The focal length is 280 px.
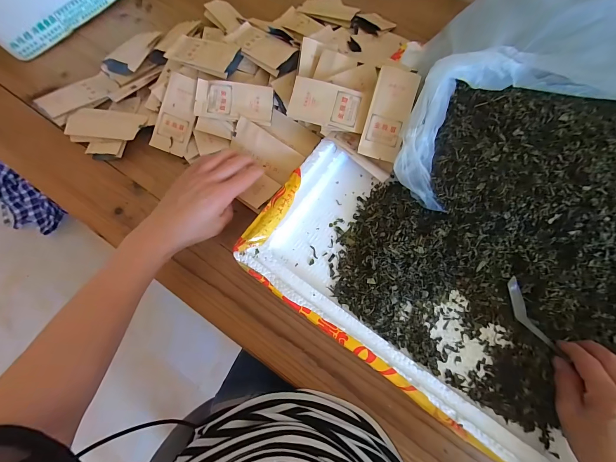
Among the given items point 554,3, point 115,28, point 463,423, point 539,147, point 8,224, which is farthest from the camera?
point 8,224

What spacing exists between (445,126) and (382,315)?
0.247m

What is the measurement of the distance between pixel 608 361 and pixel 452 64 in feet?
1.147

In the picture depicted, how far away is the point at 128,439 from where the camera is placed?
2.355 feet

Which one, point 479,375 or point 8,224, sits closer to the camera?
point 479,375

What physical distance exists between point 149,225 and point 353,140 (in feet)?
0.904

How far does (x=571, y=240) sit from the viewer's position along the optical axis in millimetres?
306

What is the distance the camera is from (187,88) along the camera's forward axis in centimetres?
39.4

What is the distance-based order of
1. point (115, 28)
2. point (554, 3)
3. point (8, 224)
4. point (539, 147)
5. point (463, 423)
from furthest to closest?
point (8, 224)
point (115, 28)
point (554, 3)
point (539, 147)
point (463, 423)

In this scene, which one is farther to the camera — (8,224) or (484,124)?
(8,224)

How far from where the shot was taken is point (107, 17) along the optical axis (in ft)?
1.621

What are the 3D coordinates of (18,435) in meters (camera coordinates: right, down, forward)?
(-0.206, 0.146, 0.197)

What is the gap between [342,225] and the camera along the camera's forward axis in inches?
14.72

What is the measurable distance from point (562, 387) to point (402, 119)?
353mm

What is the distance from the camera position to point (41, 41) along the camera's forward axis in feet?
1.482

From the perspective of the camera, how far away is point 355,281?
1.139ft

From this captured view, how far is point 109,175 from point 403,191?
1.362 feet

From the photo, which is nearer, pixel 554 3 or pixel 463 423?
pixel 463 423

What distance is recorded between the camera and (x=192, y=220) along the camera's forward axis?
1.011 ft

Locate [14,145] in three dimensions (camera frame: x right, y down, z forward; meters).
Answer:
(-0.455, -0.133, 0.427)

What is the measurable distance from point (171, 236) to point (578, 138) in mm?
466

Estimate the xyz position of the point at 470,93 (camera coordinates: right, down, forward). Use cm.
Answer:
(21.3, -18.0, 36.2)

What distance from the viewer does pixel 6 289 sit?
87.2cm
